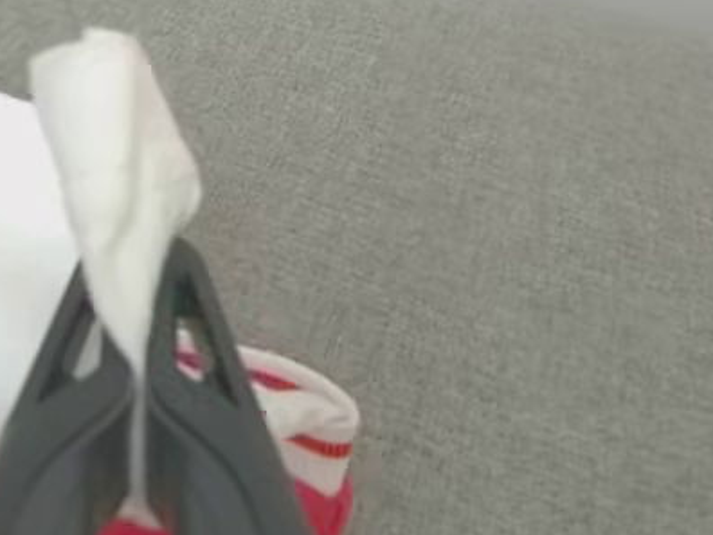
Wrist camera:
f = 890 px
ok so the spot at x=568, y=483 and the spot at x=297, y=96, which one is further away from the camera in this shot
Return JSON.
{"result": "spot at x=297, y=96"}
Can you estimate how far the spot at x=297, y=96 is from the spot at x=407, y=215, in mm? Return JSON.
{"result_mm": 48}
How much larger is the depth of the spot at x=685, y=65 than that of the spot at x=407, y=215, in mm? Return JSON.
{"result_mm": 48}
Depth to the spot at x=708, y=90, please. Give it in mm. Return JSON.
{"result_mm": 292}
